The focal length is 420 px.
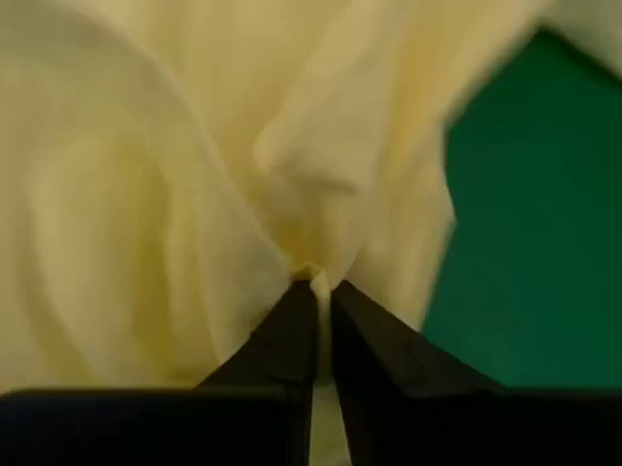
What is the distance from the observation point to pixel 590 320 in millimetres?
138

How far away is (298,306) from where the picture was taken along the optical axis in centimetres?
8.6

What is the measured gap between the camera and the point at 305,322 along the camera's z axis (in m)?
0.08

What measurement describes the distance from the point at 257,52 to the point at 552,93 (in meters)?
0.10

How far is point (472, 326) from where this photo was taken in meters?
0.13

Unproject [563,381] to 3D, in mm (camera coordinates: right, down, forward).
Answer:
(78, 46, 135)

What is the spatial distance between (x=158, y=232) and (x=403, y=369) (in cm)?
8.4

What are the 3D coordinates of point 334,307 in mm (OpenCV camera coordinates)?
(5, 16, 91)

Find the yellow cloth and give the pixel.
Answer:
(314, 256)

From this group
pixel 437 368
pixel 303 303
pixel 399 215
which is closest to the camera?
pixel 437 368

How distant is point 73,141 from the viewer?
0.12 m

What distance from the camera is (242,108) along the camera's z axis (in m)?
0.12

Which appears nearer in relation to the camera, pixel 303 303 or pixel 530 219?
pixel 303 303

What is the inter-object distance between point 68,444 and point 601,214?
15.9 centimetres

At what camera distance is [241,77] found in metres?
0.12

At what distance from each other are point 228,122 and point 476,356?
0.10m

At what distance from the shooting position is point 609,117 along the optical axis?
14.4cm

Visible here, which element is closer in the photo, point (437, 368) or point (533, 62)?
point (437, 368)
